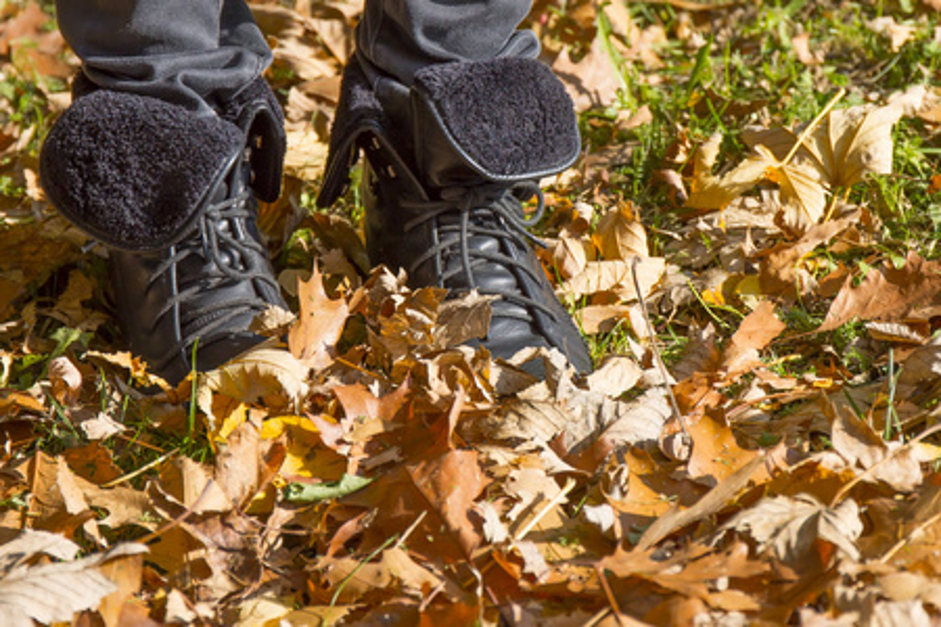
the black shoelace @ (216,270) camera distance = 99.2 cm.
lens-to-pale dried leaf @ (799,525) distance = 78.8 cm.
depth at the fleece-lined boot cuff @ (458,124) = 94.8 cm.
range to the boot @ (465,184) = 100.3 cm.
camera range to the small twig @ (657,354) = 90.7 cm.
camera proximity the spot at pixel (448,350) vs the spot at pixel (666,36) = The spot at pixel (448,350).
